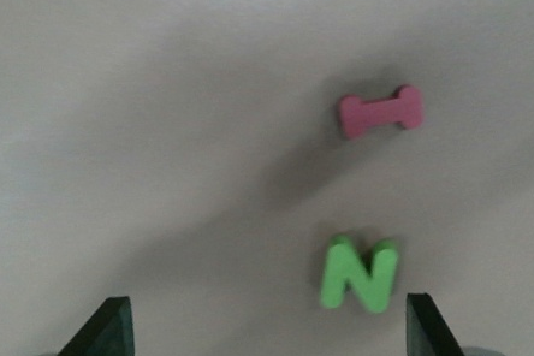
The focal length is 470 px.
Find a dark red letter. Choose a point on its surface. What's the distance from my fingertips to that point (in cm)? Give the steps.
Where the fingertips would meet: at (270, 302), depth ≈ 16.4 cm
Dark red letter: at (380, 112), depth ≈ 18.5 cm
Ahead = object depth - fingertip depth = 18.5 - 16.4 = 2.1 cm
Right of the fingertips ≈ 4.2 cm
Down from the fingertips ≈ -6.8 cm
Total distance = √(ahead² + right² + down²) = √(2.1² + 4.2² + (-6.8)²) = 8.3 cm
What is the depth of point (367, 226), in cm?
20.5
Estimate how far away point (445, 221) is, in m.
0.205
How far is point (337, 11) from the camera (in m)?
0.182
